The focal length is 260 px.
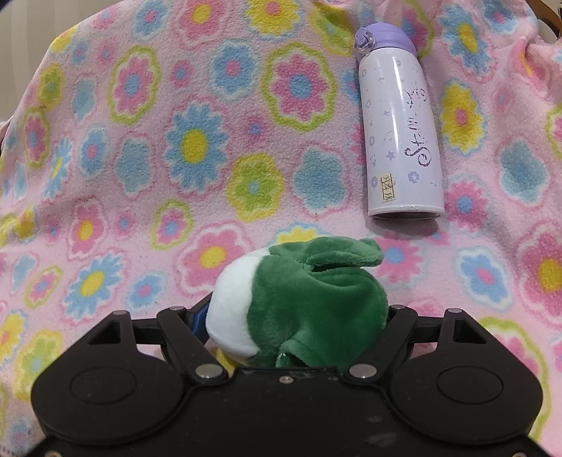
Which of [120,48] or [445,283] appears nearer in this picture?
[445,283]

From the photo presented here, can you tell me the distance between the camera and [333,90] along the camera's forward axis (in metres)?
0.207

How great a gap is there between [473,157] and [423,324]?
17.5 centimetres

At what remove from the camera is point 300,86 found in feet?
0.660

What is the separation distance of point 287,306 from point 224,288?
0.024 m

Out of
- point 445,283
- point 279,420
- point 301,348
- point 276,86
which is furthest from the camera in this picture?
point 276,86

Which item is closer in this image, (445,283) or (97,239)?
(445,283)

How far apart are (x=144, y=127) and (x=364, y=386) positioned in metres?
0.254

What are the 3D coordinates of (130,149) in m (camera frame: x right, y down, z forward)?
(-0.150, -0.079, 0.209)

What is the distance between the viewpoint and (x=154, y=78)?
0.193 metres

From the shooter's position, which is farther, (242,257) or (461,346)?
(242,257)

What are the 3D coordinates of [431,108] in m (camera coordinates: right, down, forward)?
(0.131, -0.114, 0.195)

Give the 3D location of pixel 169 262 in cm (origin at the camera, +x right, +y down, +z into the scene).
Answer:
(-9.4, 2.4, 19.2)

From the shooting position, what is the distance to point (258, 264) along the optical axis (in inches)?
3.63

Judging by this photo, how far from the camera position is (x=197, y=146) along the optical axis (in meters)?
0.211

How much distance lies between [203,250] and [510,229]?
238 mm

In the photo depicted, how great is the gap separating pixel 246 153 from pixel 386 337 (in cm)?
18.5

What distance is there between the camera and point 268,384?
0.052 metres

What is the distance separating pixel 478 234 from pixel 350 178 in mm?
118

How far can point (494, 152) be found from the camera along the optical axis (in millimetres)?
160

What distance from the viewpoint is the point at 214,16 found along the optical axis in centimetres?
17.5

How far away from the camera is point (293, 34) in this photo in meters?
0.186

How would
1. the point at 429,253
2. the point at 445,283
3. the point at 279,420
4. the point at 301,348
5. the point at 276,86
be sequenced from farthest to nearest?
the point at 276,86
the point at 429,253
the point at 445,283
the point at 301,348
the point at 279,420
